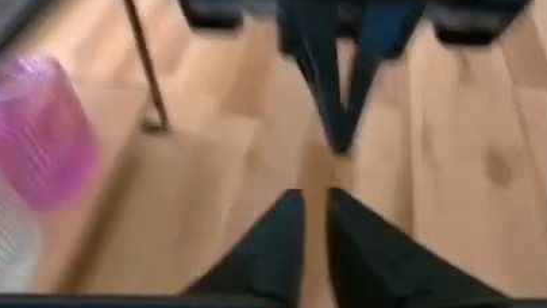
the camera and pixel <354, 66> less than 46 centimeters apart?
Yes
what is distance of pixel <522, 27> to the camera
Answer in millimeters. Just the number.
448
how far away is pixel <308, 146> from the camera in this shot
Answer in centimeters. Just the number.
35.8
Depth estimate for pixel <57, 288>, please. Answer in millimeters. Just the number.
252
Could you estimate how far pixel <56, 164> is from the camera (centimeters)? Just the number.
26.7
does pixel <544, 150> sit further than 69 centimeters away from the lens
No
